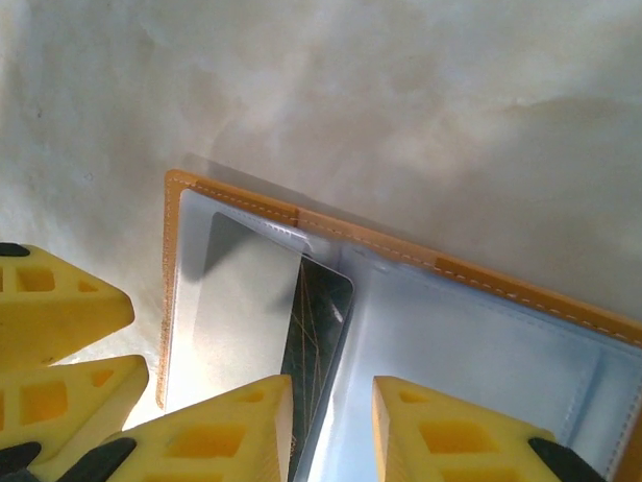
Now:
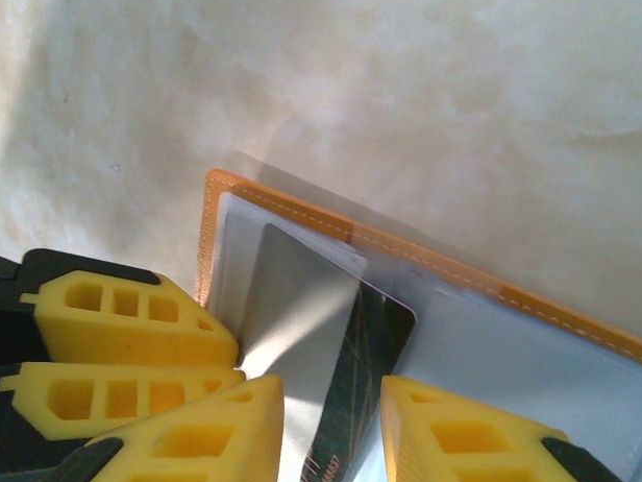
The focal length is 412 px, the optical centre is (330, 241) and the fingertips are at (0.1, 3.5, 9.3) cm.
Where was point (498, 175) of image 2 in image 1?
[435, 151]
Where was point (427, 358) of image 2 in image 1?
[372, 333]
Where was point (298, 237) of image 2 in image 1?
[247, 224]
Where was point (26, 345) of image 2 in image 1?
out of view
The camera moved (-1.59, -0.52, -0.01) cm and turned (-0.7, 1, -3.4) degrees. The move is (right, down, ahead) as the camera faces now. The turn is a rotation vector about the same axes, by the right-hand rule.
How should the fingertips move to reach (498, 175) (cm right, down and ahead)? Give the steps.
Match in image 1: (435, 151)
Lens distortion: small
Without the rotation = (435, 151) rotated by (0.7, -1, 3.4) degrees = (433, 152)
Parallax in x = 433 - 498 = -65 px
Pixels from centre = 433 - 330 = 103 px
Depth = (focal length · move right - pixels from centre · move ahead) / parallax = (412 · (-1.59) - 103 · (-0.01)) / (-65) = (-655.08 - (-1.03)) / (-65) = -654.05 / (-65) = 10.1 cm
Right of the camera = (x - centre x) · depth / focal length = (498 - 330) · 10.1 / 412 = 4.1 cm
Down from the camera = (y - centre y) · depth / focal length = (175 - 241) · 10.1 / 412 = -1.6 cm
From the fingertips = (right, down, depth) - fingertips = (4.1, -1.6, 10.1) - (0.1, 3.5, 9.3) = (4.0, -5.1, 0.8) cm
Between the fingers? no
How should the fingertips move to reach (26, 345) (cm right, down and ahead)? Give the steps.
Match in image 1: out of view, so can't triangulate
Depth ≈ 11.4 cm
Right of the camera = (x - centre x) · depth / focal length = (26 - 330) · 11.4 / 412 = -8.4 cm
Down from the camera = (y - centre y) · depth / focal length = (345 - 241) · 11.4 / 412 = 2.9 cm
From the fingertips = (right, down, depth) - fingertips = (-8.4, 2.9, 11.4) - (0.1, 3.5, 9.3) = (-8.5, -0.6, 2.1) cm
Between the fingers? no
